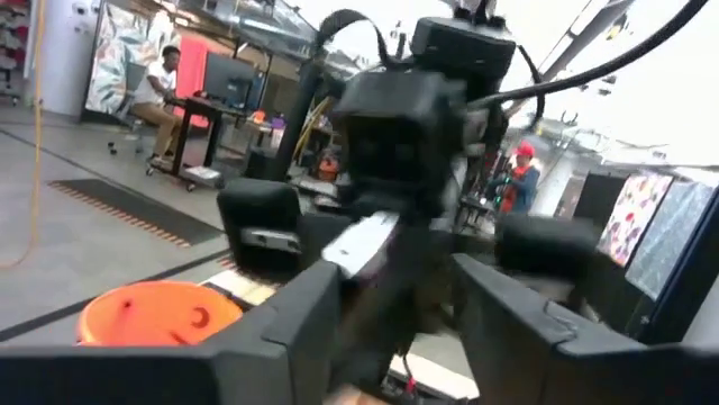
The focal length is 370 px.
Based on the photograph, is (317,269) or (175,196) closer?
(317,269)

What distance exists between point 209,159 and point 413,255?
191.93 inches

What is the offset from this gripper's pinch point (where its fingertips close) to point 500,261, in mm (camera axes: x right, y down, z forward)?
(52, 6, 55)

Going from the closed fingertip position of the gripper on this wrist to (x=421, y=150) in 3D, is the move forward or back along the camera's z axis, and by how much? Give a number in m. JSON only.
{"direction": "forward", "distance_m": 0.058}

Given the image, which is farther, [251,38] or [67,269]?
[251,38]

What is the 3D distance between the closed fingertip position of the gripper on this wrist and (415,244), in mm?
46

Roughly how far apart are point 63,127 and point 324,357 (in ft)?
20.96

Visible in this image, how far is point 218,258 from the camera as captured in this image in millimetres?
2825

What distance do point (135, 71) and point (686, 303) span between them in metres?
6.21

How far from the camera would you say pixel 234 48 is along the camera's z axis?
5.09m

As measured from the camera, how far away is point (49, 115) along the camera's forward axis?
510.6 cm

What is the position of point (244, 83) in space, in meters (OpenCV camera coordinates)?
(-1.332, -1.376, 4.084)

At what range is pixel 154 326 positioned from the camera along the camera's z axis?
51.5 cm

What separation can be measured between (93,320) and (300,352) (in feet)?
1.55

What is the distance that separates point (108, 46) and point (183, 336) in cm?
605.5

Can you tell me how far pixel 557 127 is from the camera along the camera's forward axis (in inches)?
191.23

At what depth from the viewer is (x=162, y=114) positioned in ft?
15.49

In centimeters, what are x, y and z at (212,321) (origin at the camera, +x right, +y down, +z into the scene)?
(-21.7, 16.7, 52.5)

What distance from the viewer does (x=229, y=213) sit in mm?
193

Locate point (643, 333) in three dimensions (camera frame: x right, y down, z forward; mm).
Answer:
(398, 181, 511)

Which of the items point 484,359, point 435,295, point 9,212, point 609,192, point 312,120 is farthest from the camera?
point 609,192

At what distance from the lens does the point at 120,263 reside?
90.95 inches

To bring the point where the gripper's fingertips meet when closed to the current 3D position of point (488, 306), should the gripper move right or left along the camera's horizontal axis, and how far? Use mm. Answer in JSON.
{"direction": "right", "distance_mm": 18}

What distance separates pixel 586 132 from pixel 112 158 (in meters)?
5.97

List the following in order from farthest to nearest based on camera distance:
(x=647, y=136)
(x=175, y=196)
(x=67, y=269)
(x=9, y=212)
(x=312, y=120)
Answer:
(x=647, y=136) → (x=175, y=196) → (x=9, y=212) → (x=67, y=269) → (x=312, y=120)

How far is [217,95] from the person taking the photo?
4056 millimetres

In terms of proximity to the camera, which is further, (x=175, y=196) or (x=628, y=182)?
(x=628, y=182)
